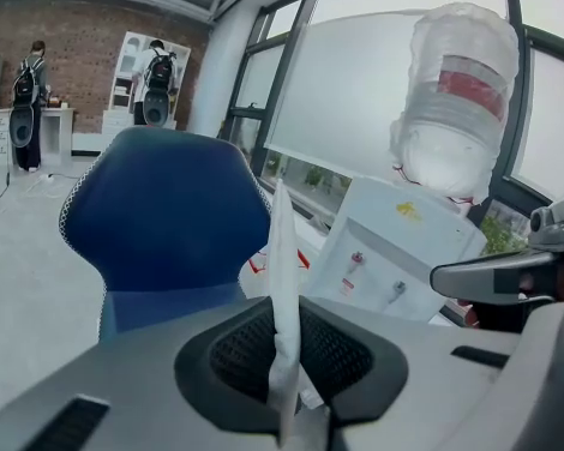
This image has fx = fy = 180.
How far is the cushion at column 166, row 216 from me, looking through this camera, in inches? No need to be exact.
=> 14 in
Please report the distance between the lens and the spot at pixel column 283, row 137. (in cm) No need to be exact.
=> 158 cm
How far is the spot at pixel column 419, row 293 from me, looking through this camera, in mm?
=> 333 mm
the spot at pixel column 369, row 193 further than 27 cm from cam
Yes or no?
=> yes
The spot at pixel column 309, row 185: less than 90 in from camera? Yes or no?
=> yes
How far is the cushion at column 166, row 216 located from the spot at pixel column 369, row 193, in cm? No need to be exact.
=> 44 cm
